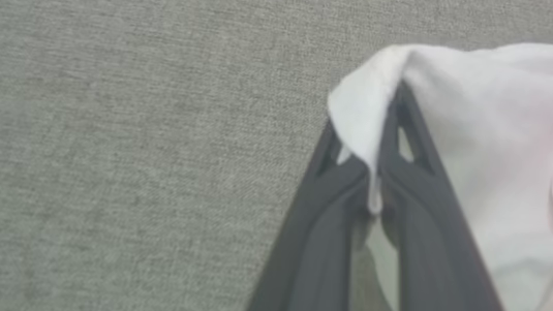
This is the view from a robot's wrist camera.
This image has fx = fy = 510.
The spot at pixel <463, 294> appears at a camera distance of 64 mm.
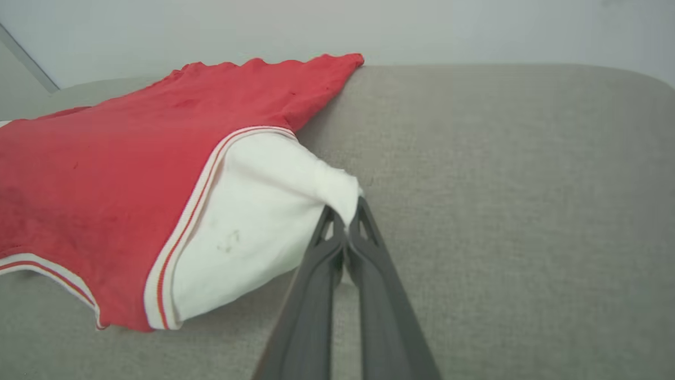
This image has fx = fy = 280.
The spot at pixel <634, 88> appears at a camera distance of 286 mm.
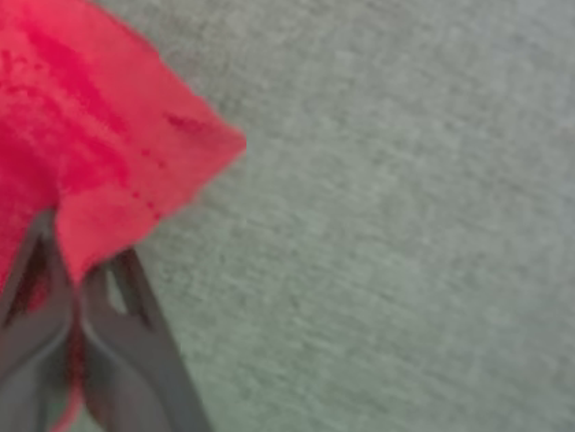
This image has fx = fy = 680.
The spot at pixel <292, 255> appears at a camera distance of 128 mm.
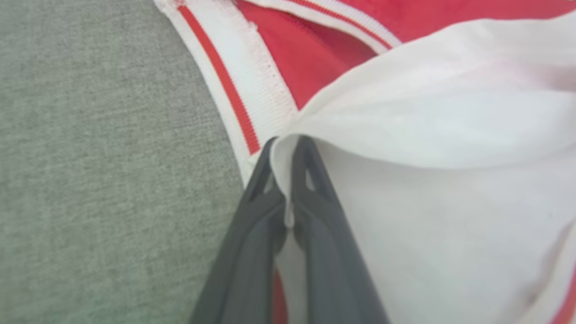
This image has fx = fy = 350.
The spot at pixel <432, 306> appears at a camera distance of 95 mm.
